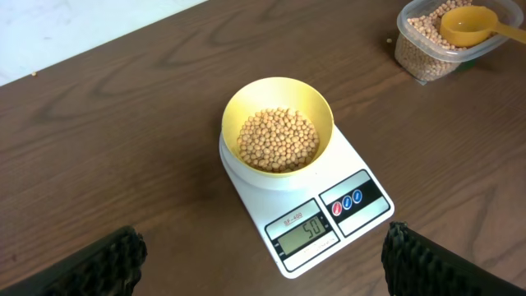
| the bowl at pixel <279, 90> depth along approach from the jaw tips | 25 cm |
| depth at the scale at pixel <246, 185> | 32 cm |
